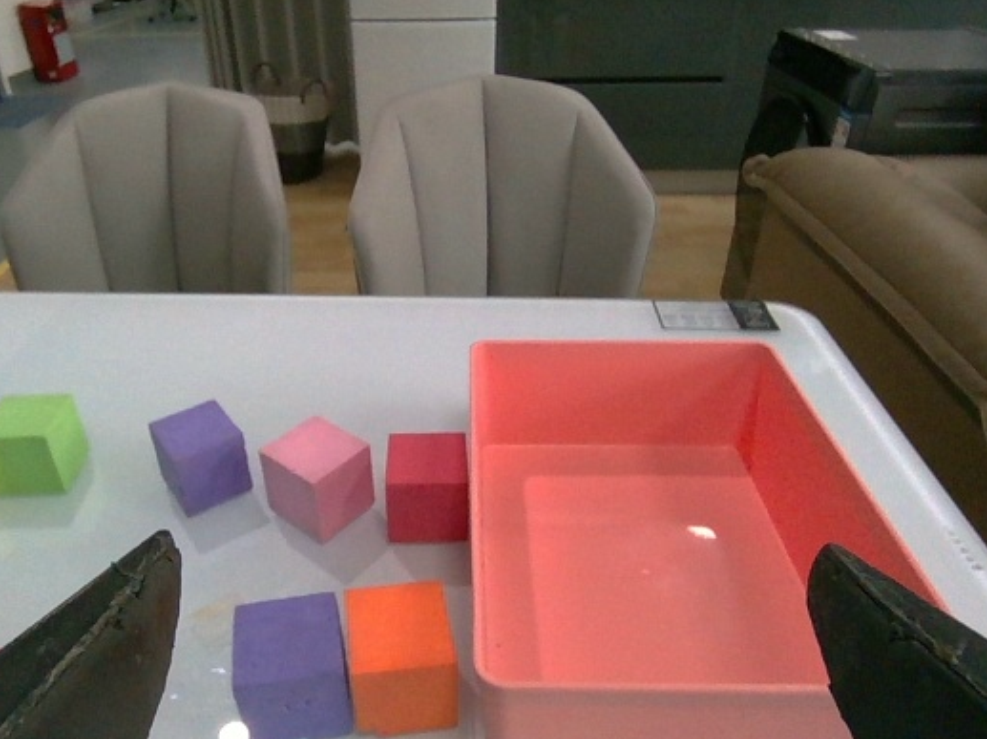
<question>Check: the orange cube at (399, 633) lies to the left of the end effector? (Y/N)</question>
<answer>Y</answer>
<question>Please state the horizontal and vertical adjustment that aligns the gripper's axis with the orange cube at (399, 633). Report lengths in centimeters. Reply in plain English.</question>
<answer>The alignment correction needed for the orange cube at (399, 633) in the gripper frame is 2.7 centimeters to the left and 26.3 centimeters down.</answer>
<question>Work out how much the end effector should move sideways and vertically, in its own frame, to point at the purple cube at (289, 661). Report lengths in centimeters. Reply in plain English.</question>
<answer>To line the gripper up with the purple cube at (289, 661) in its own frame, it should move 8.8 centimeters to the left and 26.7 centimeters down.</answer>
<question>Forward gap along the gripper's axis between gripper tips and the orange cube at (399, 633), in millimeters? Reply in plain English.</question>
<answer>Measured along the approach axis, the fingertips are short of the orange cube at (399, 633) by 229 millimeters.</answer>
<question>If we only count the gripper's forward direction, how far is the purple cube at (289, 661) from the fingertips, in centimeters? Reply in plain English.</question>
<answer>The gripper's remaining advance to be level with the purple cube at (289, 661) is 21.2 centimeters.</answer>
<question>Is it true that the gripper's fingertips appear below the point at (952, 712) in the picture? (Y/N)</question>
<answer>N.</answer>
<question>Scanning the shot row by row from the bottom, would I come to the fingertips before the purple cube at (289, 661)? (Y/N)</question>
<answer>N.</answer>
